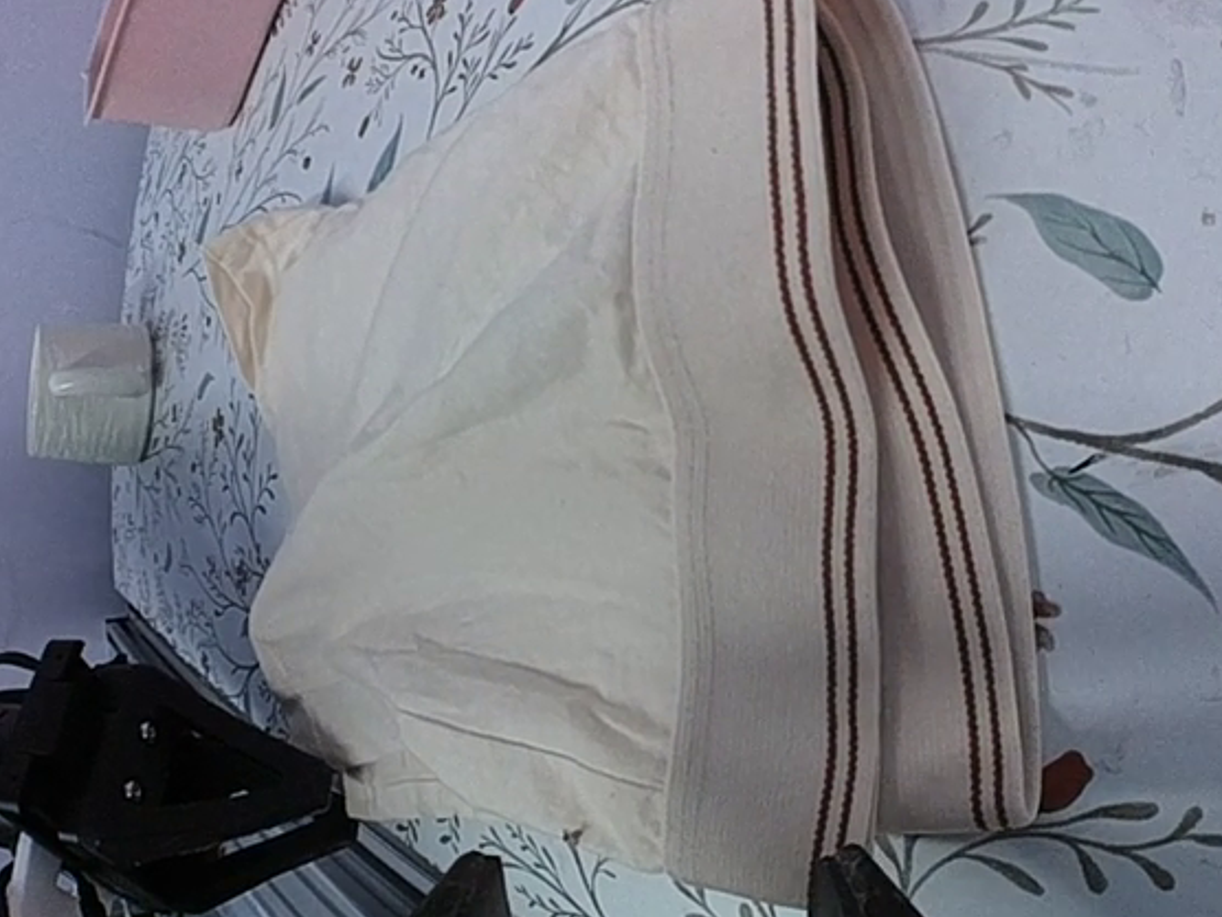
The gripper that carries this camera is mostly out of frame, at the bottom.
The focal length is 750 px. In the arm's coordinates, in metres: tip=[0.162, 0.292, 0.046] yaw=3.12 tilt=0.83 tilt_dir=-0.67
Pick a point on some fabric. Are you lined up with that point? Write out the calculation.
Fabric: pixel (649, 577)
Where the gripper would land if it went straight down: (748, 832)
Offset right in the picture ≈ -0.025 m
Offset up in the picture ≈ 0.039 m
Picture right, in the arm's axes = (cos(yaw), sin(yaw)) = (cos(3.12), sin(3.12)) = (-1.000, 0.022)
Picture up, in the arm's axes = (-sin(yaw), cos(yaw)) = (-0.022, -1.000)
Move = offset right × picture right + offset up × picture up = -0.025 × (-1.000, 0.022) + 0.039 × (-0.022, -1.000) = (0.024, -0.040) m
Goal = tip + move = (0.162, 0.292) + (0.024, -0.040) = (0.186, 0.252) m
Length of the move = √(0.024² + (-0.040)²) = 0.047 m
Lined up (within 0.02 m)? 0.047 ≥ 0.02, so no
